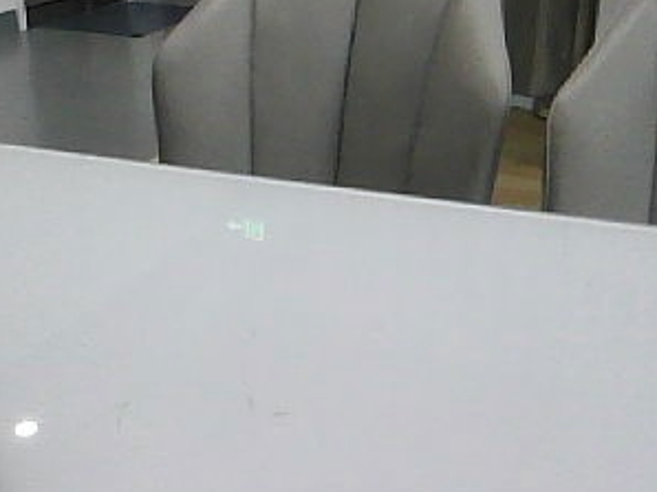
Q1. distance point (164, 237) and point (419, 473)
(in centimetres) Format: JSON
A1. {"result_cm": 38.3}

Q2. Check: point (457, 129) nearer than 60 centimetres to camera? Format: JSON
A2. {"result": false}

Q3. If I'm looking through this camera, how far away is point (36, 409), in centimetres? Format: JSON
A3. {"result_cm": 62.2}

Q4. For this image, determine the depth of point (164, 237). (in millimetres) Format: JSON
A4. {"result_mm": 883}

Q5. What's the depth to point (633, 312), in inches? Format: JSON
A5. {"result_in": 30.0}

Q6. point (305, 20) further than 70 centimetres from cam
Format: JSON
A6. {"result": true}

